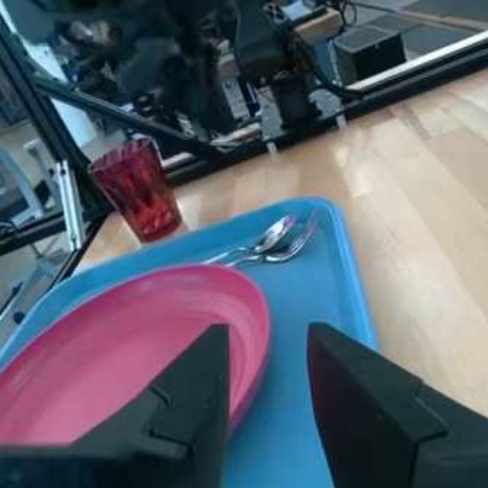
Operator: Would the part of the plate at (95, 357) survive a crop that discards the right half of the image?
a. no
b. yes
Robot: b. yes
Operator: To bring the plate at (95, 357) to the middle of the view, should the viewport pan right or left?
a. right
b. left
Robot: b. left
